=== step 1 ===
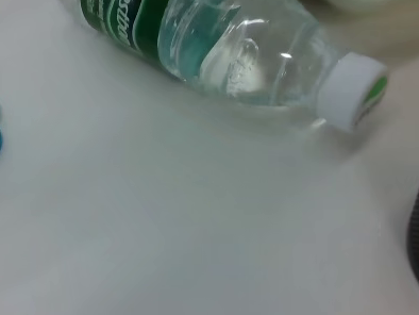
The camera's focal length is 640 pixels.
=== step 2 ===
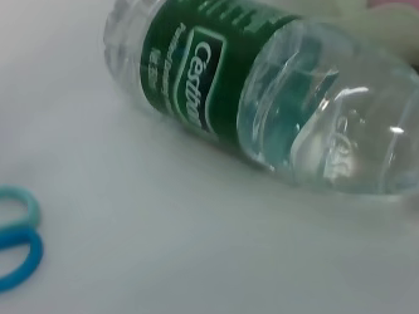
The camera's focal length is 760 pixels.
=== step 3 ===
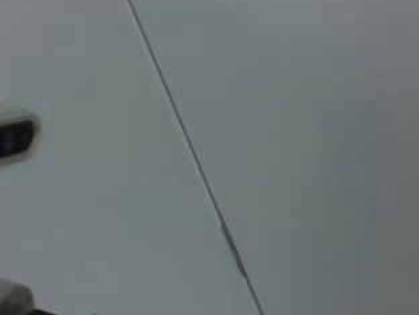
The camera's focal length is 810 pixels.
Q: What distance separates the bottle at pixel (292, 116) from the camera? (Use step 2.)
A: Its depth is about 27.6 cm.
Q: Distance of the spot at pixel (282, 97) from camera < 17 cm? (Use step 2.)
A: no
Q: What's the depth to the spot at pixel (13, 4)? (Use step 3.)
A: Its depth is about 80.2 cm.
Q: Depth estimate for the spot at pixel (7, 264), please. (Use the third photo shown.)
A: Roughly 90.5 cm from the viewpoint.
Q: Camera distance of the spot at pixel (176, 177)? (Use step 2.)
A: 32.8 cm from the camera.
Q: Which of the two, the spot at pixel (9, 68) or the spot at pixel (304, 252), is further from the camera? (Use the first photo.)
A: The spot at pixel (9, 68), it's more distant.
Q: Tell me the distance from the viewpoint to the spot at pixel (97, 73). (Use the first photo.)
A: Looks like 34.3 cm.
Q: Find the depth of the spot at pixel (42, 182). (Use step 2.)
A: It's 33.9 cm away.
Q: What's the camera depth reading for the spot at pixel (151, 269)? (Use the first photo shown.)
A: Roughly 27.5 cm from the viewpoint.
